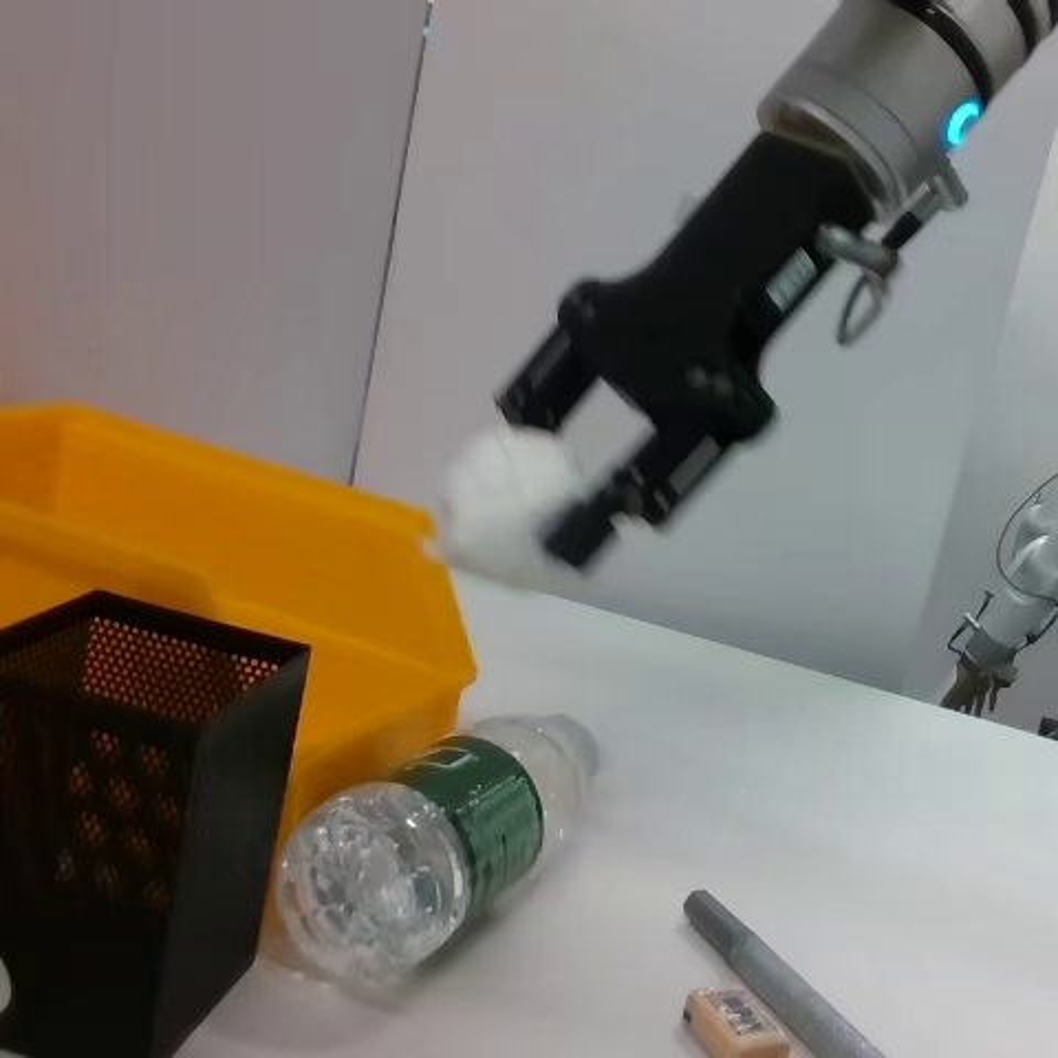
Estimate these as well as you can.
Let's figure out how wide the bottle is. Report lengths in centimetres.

Approximately 5.7 cm.

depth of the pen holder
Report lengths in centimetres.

Its depth is about 34.6 cm.

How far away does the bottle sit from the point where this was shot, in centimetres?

It's 42.5 cm away.

